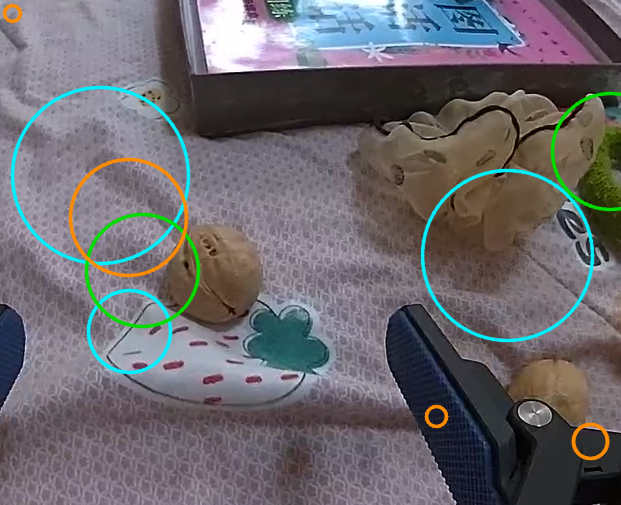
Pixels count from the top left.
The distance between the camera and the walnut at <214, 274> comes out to 6.5 inches.
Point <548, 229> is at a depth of 8.6 inches.
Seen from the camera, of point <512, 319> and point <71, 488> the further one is point <512, 319>.
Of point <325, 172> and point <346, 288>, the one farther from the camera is point <325, 172>.
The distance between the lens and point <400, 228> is 8.3 inches.
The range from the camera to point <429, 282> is 7.7 inches.
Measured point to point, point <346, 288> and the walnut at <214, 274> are 2.0 inches apart.
